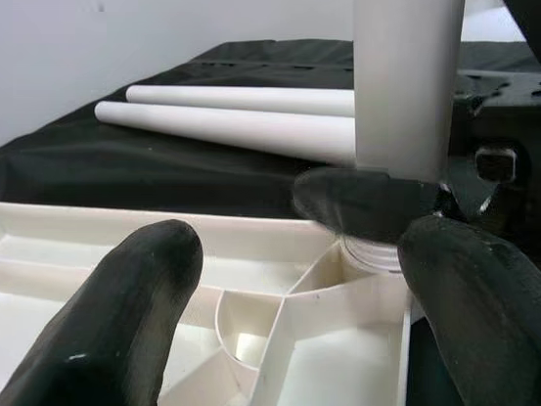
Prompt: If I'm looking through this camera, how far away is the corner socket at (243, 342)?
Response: approximately 195 mm

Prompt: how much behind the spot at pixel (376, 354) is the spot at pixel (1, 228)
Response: approximately 102 mm

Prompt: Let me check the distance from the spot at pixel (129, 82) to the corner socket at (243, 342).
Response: approximately 505 mm

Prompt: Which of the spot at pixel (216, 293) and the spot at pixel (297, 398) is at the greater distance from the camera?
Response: the spot at pixel (216, 293)

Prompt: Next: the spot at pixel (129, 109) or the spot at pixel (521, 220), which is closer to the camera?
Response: the spot at pixel (521, 220)

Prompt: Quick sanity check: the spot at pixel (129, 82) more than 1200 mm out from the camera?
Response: no

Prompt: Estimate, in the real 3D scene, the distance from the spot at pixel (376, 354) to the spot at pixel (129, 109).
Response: approximately 384 mm

